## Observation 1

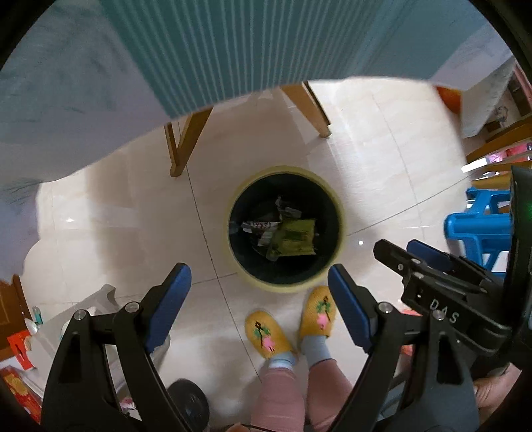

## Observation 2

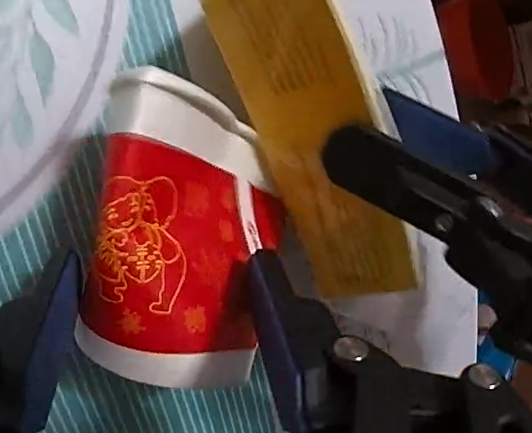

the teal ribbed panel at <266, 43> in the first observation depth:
2.4 inches
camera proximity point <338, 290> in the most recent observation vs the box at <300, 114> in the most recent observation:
the box at <300, 114> in the most recent observation
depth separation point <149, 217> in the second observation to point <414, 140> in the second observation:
2.8 inches
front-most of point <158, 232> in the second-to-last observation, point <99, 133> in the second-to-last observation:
point <99, 133> in the second-to-last observation
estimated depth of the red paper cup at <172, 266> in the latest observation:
4.3 inches
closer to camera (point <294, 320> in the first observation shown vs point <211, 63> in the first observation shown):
point <211, 63> in the first observation shown
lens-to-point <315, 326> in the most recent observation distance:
3.7 inches
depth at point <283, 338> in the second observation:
3.6 inches
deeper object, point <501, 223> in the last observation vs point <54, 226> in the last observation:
point <54, 226> in the last observation
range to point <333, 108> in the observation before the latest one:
25.9 inches
